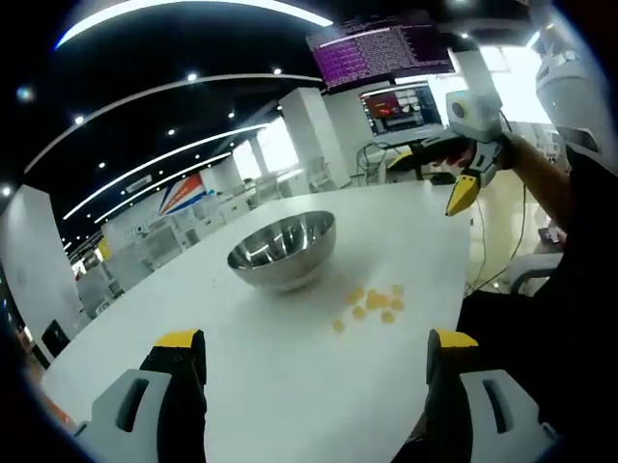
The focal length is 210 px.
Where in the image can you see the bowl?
(283,251)

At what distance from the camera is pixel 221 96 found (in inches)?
114.64

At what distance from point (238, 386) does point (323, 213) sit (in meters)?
0.319

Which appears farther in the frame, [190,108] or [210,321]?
[190,108]

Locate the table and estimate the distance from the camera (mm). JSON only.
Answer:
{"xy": [290, 386], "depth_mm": 175}

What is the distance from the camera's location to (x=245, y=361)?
0.222 meters

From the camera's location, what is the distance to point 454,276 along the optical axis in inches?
9.20

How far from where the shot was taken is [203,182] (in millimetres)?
5647

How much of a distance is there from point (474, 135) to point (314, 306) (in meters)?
0.338

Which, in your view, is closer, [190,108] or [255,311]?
[255,311]

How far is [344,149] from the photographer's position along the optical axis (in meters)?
4.341

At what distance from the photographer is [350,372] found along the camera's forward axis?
17.3 centimetres

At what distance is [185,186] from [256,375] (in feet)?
22.798

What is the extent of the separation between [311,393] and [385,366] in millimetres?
80

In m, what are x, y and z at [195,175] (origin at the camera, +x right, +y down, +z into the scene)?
(-3.825, -1.923, 5.519)

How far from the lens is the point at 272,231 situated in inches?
16.33

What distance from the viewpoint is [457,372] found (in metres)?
0.052

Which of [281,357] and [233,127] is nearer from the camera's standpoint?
[281,357]

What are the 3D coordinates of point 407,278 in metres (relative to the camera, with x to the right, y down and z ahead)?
(0.133, 0.062, 0.274)
